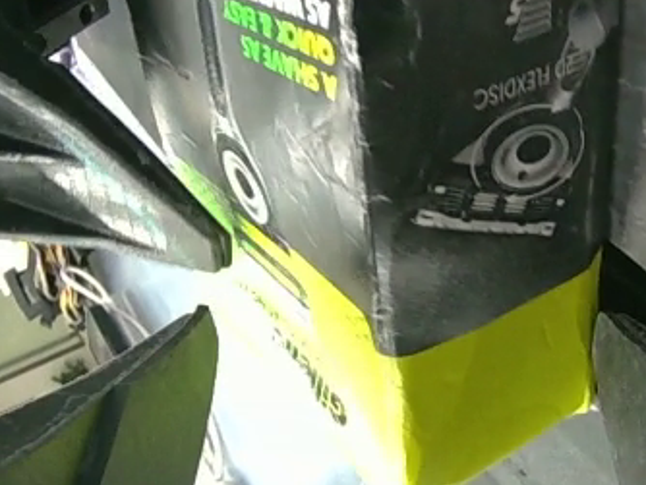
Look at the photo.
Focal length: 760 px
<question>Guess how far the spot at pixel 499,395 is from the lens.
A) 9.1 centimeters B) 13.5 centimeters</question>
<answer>B</answer>
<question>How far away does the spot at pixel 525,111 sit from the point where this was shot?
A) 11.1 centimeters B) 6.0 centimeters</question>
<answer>A</answer>
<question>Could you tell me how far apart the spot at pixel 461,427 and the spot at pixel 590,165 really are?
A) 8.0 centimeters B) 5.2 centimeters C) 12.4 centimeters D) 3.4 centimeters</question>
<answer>B</answer>
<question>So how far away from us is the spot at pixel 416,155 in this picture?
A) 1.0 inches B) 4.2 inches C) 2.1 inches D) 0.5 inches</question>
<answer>B</answer>
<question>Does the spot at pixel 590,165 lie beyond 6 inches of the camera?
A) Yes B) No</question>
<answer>B</answer>
